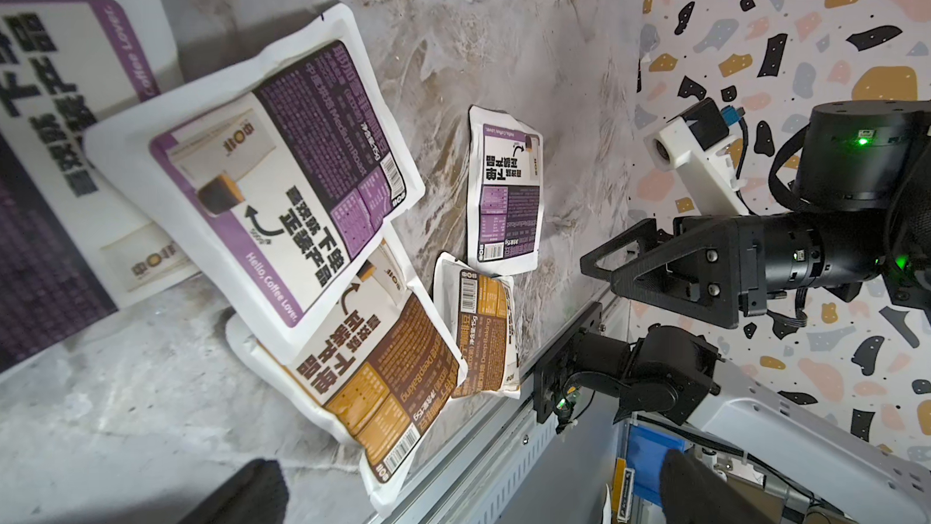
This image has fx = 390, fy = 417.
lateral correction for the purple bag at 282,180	3 inches to the left.
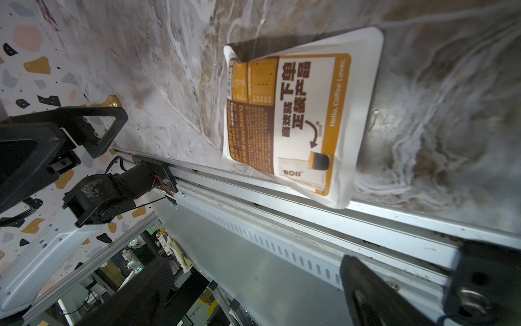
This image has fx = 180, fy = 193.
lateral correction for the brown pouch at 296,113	1 inch to the right.
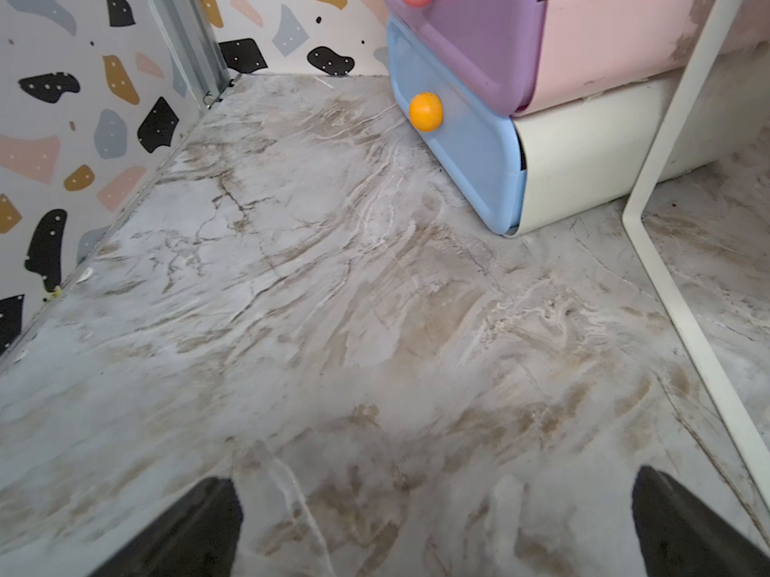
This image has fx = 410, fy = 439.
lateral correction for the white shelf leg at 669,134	5 inches to the right.
